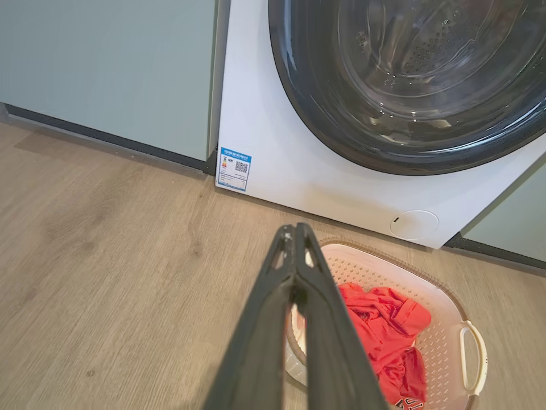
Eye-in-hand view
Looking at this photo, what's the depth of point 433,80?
42.7 centimeters
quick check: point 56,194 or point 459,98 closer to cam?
point 459,98
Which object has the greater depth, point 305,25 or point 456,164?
point 456,164
